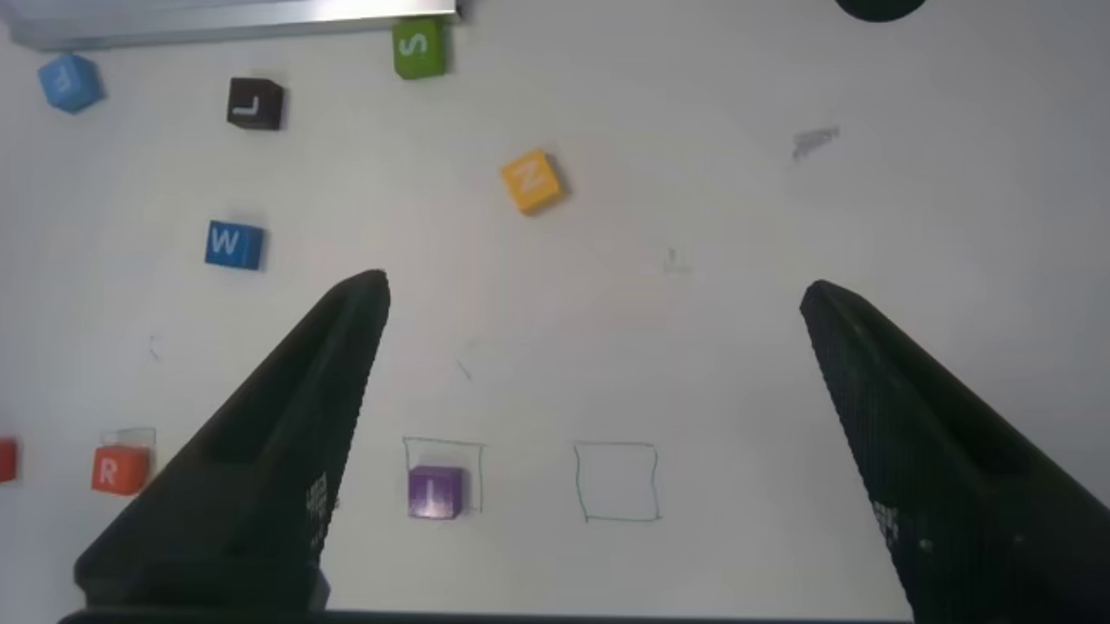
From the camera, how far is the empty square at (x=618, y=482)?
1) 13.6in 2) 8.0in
1)
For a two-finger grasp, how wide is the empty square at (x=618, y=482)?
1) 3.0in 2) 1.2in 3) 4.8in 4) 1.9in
4)
